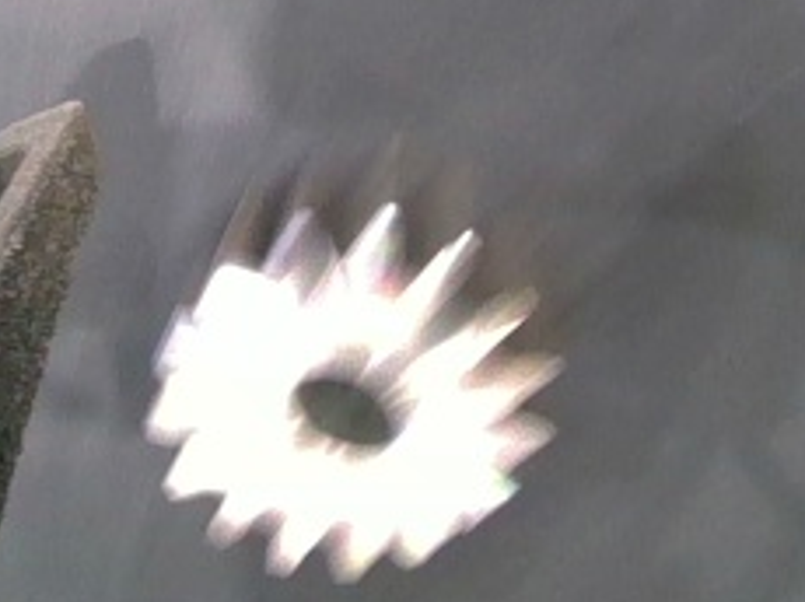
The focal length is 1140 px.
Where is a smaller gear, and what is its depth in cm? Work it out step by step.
Pixel: (341, 393)
Edges: (221, 265), (476, 520)
Size in pixels = √((476 − 221)² + (520 − 265)²) = 361 px
Actual size ≈ 4.9 cm
Distance from the camera = focal length × actual size ÷ size in pixels = 1140 × 4.9 ÷ 361 = 15.5 cm
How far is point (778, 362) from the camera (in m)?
0.176
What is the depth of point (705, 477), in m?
0.183
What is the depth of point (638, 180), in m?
0.165
